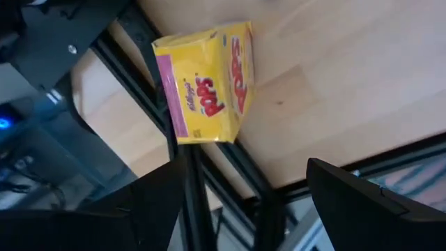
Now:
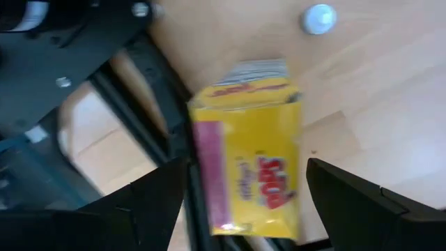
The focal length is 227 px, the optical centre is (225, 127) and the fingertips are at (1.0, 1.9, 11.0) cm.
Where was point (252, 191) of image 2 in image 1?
[195, 103]
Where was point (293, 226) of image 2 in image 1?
[227, 131]
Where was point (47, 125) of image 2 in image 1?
[63, 88]
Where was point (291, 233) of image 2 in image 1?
[226, 136]
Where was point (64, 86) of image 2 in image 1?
[74, 53]
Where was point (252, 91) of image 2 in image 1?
[192, 34]
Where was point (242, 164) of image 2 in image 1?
[186, 84]
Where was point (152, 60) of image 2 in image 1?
[140, 27]
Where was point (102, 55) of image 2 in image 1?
[99, 23]
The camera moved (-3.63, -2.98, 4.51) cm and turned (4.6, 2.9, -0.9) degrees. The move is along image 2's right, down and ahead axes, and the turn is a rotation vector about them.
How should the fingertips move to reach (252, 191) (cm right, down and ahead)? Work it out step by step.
Match in image 1: (195, 103)
Lens distortion: small
Without the rotation = (195, 103) rotated by (-4.6, -2.9, 0.9) degrees = (184, 121)
Parallax in y = 121 − 191 = -70 px
Pixels from centre = 121 − 127 = -6 px
Depth = (focal length × move down − pixels from centre × move ahead) / parallax = (227 × (-2.98) − (-6) × 4.51) / (-70) = (-676.46 − (-27.06)) / (-70) = -649.4 / (-70) = 9.3 cm
Right of the camera = (x − centre x) × depth / focal length = (252 − 225) × 9.3 / 227 = 1.1 cm
Down from the camera = (y − centre y) × depth / focal length = (191 − 127) × 9.3 / 227 = 2.6 cm
Offset = (right, down, depth) − fingertips = (1.1, 2.6, 9.3) − (1.0, 1.9, 11.0) = (0.1, 0.7, -1.7) cm
Would closing now pinch that exact spot? yes
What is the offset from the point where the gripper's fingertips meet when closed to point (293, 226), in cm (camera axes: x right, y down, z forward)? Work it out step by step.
Match in image 1: (227, 131)
Lens distortion: small
Without the rotation = (227, 131) rotated by (-4.6, -2.9, 0.9) degrees = (215, 149)
Parallax in x = 215 − 293 = -78 px
Pixels from centre = 215 − 225 = -10 px
Depth = (focal length × move right − pixels from centre × move ahead) / parallax = (227 × (-3.63) − (-10) × 4.51) / (-78) = (-824.01 − (-45.1)) / (-78) = -778.91 / (-78) = 10.0 cm
Right of the camera = (x − centre x) × depth / focal length = (293 − 225) × 10.0 / 227 = 3.0 cm
Down from the camera = (y − centre y) × depth / focal length = (226 − 127) × 10.0 / 227 = 4.4 cm
Offset = (right, down, depth) − fingertips = (3.0, 4.4, 10.0) − (1.0, 1.9, 11.0) = (2.0, 2.5, -1.0) cm
Would closing now pinch that exact spot? no
